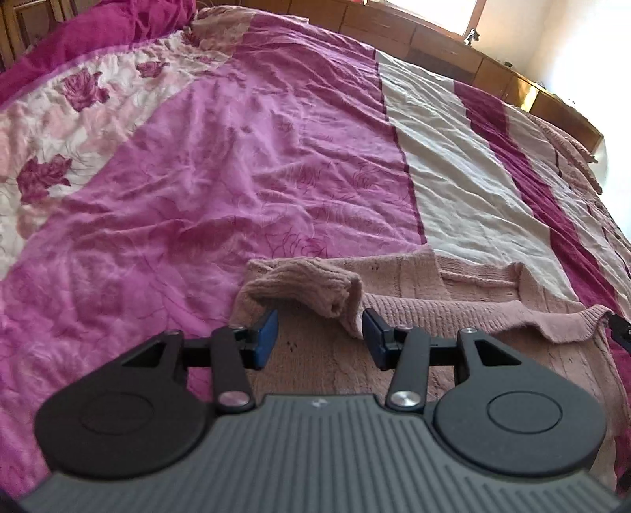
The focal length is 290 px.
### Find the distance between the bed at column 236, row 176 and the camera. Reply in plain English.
The bed at column 236, row 176 is at a depth of 29.3 cm.

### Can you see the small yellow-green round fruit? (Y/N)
N

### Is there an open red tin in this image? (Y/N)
N

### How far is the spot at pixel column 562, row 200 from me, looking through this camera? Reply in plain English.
Seen from the camera, the spot at pixel column 562, row 200 lies at a depth of 56.7 cm.

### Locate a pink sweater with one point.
column 453, row 283

